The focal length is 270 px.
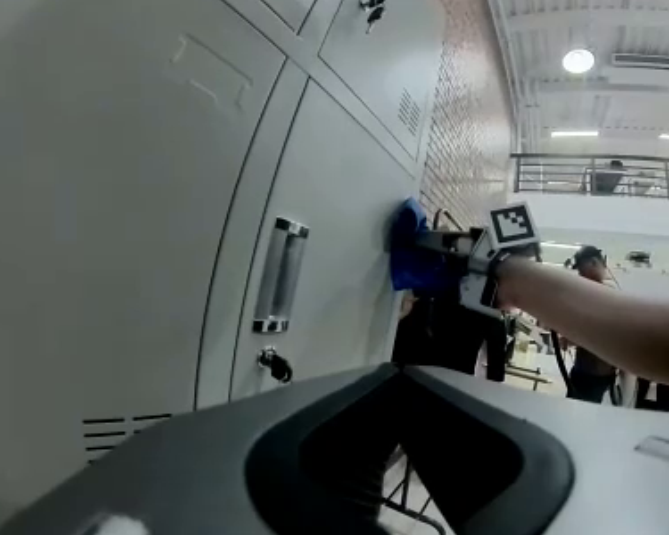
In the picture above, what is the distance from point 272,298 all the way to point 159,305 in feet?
0.326

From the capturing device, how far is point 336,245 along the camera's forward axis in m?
0.315

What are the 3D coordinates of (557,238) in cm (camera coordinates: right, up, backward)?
(376.2, 43.5, -357.2)

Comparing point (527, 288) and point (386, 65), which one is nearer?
point (527, 288)

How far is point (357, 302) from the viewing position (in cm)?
36.0

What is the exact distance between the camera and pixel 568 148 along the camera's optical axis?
151.65 inches

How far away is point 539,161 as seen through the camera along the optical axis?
393.8cm

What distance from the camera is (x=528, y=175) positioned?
408.4 cm

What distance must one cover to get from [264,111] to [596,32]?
220.44 inches

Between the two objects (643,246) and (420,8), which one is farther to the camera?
(643,246)

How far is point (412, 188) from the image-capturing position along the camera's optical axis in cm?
43.3

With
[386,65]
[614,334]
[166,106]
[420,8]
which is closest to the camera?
[166,106]

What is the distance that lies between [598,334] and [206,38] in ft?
1.598

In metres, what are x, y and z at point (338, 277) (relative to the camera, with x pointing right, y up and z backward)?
(0.004, -0.012, -0.326)

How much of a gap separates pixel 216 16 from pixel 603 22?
18.407ft

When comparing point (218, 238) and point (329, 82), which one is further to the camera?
point (329, 82)

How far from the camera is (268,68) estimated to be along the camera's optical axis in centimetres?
21.0

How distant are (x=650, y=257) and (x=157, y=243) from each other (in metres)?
5.799

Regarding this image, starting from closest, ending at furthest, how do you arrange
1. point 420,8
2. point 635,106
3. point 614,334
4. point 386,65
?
point 614,334, point 386,65, point 420,8, point 635,106

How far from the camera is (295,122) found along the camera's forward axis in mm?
245

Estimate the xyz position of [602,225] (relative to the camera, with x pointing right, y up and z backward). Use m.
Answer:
(4.347, 0.601, -3.030)

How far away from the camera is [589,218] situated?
10.389 feet

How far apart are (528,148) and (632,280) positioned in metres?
3.346
